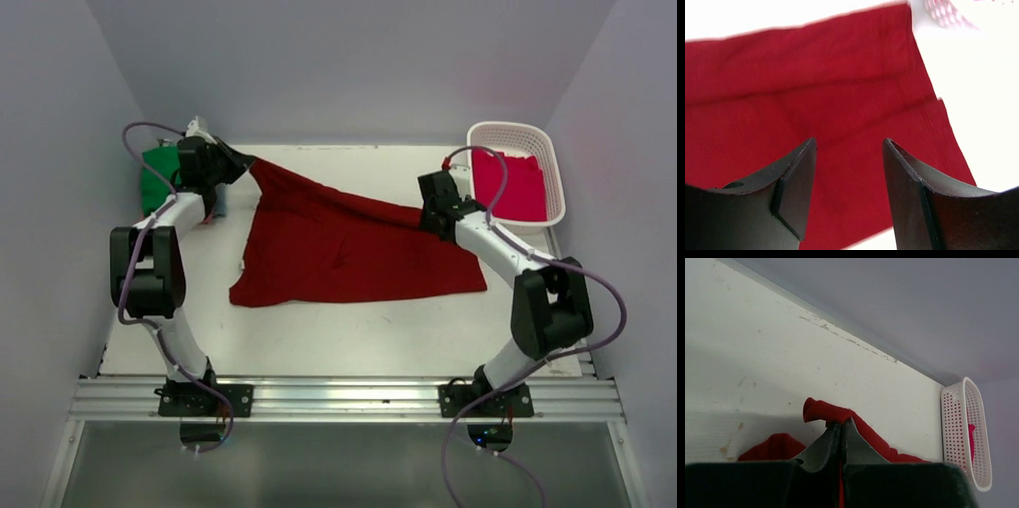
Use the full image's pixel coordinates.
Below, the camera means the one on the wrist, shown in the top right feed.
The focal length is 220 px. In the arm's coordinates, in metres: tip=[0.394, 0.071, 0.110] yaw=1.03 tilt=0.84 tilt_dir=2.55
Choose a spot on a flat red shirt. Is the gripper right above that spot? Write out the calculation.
Flat red shirt: at (807, 79)
Where the gripper would land: (845, 130)
Offset right in the picture ≈ -0.039 m
Offset up in the picture ≈ 0.053 m
Picture right, in the arm's axes = (cos(yaw), sin(yaw)) = (cos(1.03), sin(1.03)) = (0.515, 0.857)
Picture up, in the arm's axes = (-sin(yaw), cos(yaw)) = (-0.857, 0.515)
Move = offset right · picture right + offset up · picture up = -0.039 · (0.515, 0.857) + 0.053 · (-0.857, 0.515) = (-0.066, -0.006) m
Goal = tip + move = (0.394, 0.071) + (-0.066, -0.006) = (0.328, 0.065) m
Distance to move = √((-0.066)² + (-0.006)²) = 0.066 m
Lined up (within 0.02 m)? 0.066 ≥ 0.02, so no
